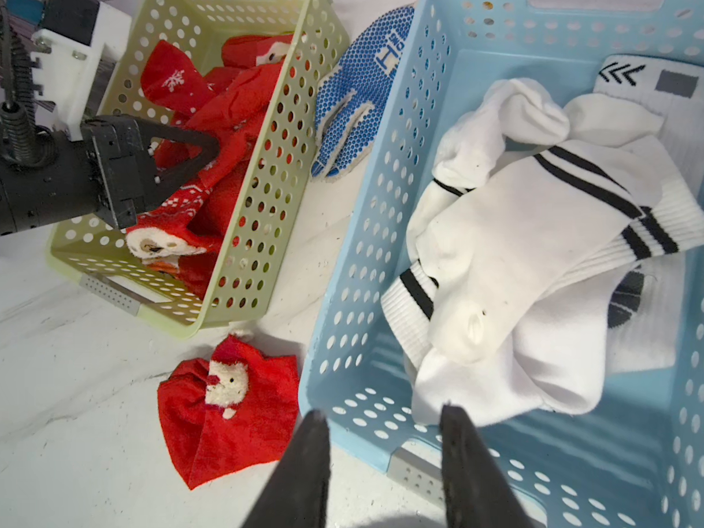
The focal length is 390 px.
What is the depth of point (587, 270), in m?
0.23
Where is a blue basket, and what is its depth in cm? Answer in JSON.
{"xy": [639, 474], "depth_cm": 23.3}
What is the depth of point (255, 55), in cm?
41.0
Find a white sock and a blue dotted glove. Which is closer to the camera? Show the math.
White sock: pixel (497, 248), depth ≈ 22.3 cm
Blue dotted glove: pixel (354, 89), depth ≈ 36.1 cm
Depths: 22.3 < 36.1
Answer: white sock
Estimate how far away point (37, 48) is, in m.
0.25
